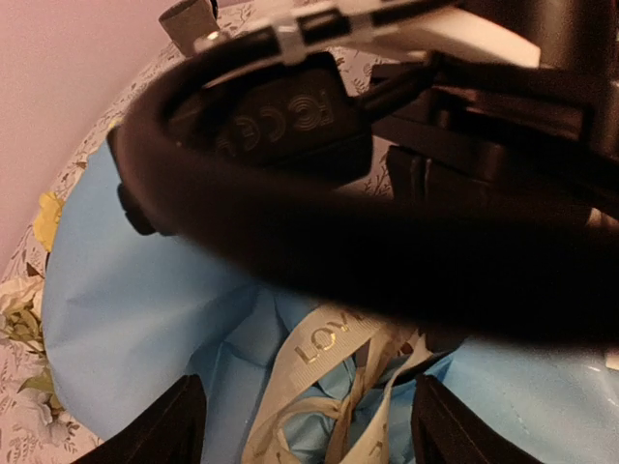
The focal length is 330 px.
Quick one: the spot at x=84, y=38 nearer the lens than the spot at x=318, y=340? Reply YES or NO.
NO

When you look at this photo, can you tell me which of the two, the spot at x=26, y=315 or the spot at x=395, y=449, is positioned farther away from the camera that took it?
the spot at x=26, y=315

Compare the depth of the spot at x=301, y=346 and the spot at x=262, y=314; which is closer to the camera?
It looks like the spot at x=301, y=346 is nearer.

